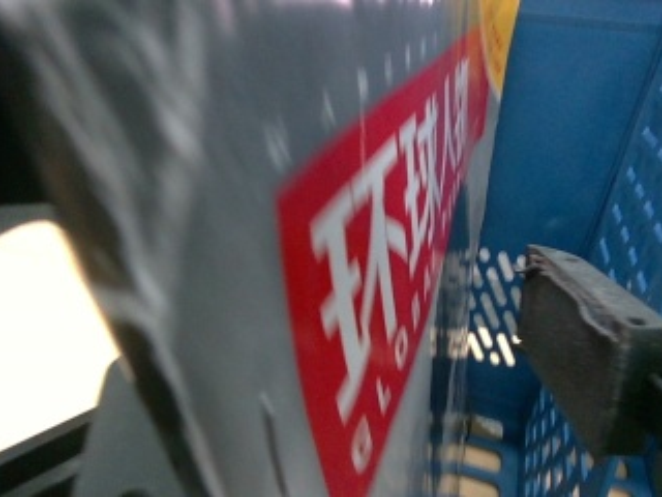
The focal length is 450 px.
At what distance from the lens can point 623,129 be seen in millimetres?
198

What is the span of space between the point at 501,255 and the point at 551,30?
0.392 feet

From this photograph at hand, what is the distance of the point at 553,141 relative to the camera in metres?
0.22

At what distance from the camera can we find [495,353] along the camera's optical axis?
28.7 cm

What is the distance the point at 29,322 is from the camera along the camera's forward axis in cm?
40.8

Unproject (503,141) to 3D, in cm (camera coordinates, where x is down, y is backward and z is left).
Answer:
(-5.6, -22.9, -9.1)

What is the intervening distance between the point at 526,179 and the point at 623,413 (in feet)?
0.60

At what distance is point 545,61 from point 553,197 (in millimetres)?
68

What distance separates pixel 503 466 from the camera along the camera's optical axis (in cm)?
28.6

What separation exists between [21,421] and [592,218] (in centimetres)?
38.5

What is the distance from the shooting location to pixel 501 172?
23.6 cm

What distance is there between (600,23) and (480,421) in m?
0.25

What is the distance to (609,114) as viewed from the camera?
199mm

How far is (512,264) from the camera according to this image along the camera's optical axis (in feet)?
0.84

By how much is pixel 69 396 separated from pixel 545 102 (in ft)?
1.21

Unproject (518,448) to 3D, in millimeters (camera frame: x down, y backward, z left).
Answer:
(135, -294, -127)

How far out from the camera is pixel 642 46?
0.598 ft

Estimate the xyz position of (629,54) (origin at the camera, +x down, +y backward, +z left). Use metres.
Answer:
(-0.085, -0.186, -0.131)
